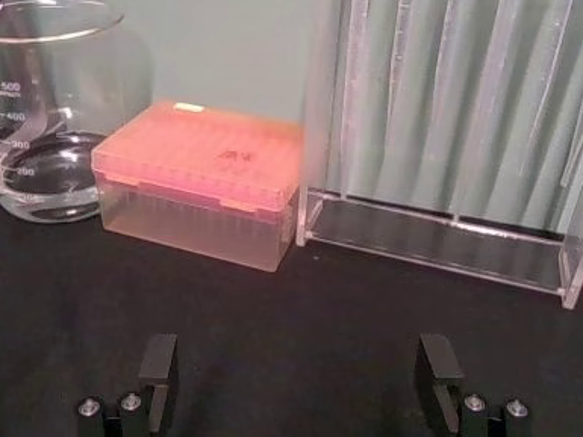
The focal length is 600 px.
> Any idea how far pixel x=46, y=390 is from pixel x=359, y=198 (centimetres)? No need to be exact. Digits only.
23
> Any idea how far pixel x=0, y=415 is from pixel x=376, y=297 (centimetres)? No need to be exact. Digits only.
18
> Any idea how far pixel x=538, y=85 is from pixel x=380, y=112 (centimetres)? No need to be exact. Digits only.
9
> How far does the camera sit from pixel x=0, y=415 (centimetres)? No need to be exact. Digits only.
25
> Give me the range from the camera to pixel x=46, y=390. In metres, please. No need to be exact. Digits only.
0.26
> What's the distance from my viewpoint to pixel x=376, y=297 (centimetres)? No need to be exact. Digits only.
32
